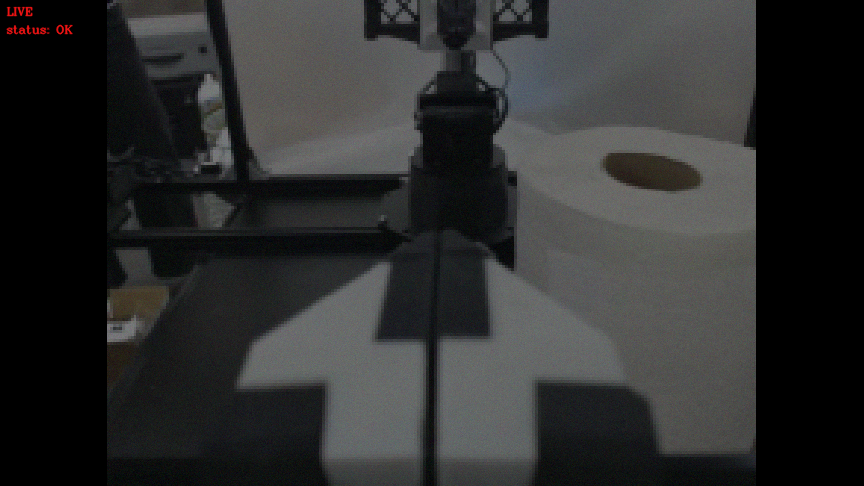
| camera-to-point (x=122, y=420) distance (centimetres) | 54.1 |
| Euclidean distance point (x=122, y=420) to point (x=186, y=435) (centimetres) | 6.4 |
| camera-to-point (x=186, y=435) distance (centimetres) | 52.3 |
